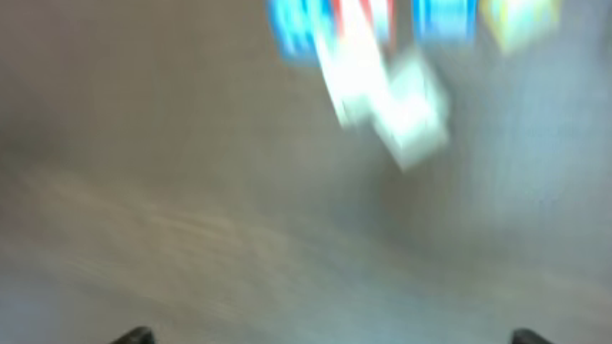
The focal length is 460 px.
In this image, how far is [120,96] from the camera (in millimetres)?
310

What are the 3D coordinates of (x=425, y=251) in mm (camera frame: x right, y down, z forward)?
(67, 45, 254)

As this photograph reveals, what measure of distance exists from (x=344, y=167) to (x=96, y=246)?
0.18m

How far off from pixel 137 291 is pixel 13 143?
0.463ft

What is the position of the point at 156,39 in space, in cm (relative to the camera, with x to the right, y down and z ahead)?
(-9.4, -8.4, 30.0)

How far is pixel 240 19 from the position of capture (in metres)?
0.28

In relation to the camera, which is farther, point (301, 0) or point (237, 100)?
point (237, 100)

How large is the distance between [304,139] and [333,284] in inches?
3.44

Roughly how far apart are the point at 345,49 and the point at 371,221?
0.316 feet

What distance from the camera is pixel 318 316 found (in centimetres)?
27.5

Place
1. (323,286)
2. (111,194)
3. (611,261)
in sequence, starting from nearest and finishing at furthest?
(611,261) → (323,286) → (111,194)

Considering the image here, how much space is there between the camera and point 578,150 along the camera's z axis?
0.23m

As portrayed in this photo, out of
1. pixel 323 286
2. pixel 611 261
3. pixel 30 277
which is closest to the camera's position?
pixel 611 261

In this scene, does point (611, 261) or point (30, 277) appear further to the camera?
point (30, 277)

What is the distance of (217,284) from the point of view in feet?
0.97

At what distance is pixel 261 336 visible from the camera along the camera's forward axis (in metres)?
0.29

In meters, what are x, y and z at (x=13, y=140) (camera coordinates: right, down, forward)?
(-0.208, -0.022, 0.339)

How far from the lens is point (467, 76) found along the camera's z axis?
9.58 inches

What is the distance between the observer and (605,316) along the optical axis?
0.746 feet

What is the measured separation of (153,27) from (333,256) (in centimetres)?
18.2

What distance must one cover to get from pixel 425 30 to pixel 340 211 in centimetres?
11.1

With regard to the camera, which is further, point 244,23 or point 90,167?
point 90,167

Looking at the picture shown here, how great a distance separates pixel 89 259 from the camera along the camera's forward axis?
324mm
